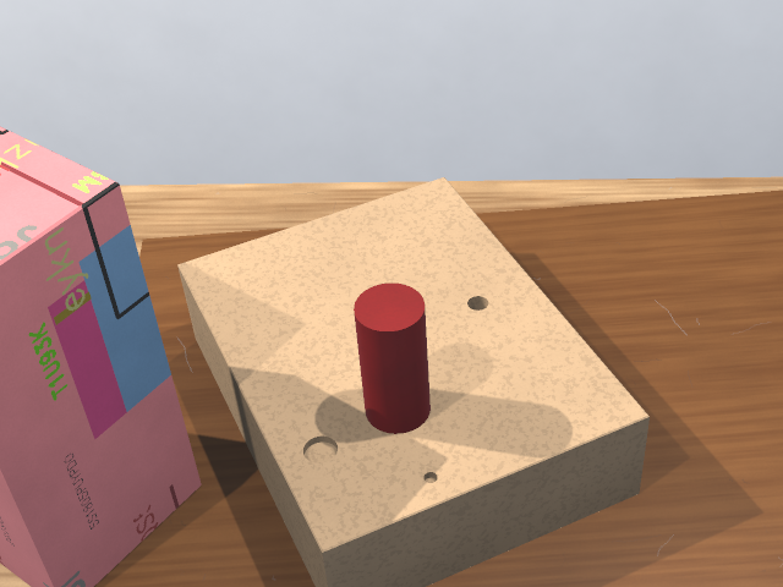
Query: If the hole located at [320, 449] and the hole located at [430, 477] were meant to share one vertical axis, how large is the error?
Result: 4.2 cm
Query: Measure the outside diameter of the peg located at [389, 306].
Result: 2.4 cm
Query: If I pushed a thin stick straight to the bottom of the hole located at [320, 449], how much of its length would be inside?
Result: 0.3 cm
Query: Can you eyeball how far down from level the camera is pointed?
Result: 42°
